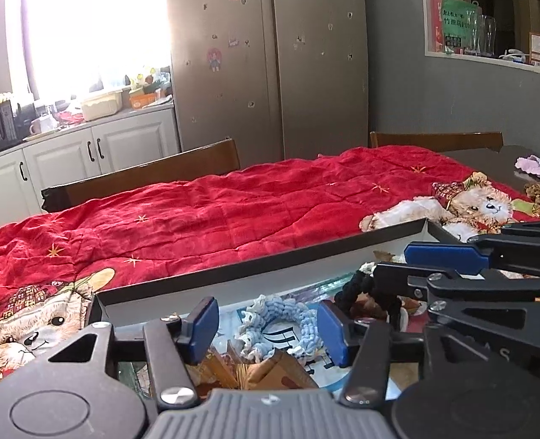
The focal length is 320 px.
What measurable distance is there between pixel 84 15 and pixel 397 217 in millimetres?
2195

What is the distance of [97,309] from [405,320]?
231 millimetres

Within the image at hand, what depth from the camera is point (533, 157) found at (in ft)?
1.820

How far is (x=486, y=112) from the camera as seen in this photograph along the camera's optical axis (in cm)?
87.8

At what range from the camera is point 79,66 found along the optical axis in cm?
160.8

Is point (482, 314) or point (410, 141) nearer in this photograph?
point (482, 314)

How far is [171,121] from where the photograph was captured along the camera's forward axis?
1.537 metres

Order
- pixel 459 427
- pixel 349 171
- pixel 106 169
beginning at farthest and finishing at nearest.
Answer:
pixel 106 169 > pixel 349 171 > pixel 459 427

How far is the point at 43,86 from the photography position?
1.572 metres

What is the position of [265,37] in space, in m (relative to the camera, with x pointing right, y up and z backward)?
(-0.020, 0.764, -1.171)

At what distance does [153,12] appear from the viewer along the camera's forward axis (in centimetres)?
159.4

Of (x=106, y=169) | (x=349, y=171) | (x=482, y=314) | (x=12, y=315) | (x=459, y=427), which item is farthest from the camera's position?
(x=106, y=169)

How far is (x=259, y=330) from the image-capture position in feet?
0.702

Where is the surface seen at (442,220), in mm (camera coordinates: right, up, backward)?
(219, 0, -359)

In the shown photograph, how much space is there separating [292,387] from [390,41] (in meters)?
1.521

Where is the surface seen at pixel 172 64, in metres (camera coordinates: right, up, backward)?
(-0.390, 0.623, -1.114)

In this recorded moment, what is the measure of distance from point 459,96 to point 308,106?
2.174 ft

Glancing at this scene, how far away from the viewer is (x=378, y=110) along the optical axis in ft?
4.793

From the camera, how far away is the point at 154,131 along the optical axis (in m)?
1.530

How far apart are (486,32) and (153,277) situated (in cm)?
134.2

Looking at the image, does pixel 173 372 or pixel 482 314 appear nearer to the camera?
pixel 173 372

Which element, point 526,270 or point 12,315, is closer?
point 526,270

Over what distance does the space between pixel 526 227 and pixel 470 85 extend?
1086mm
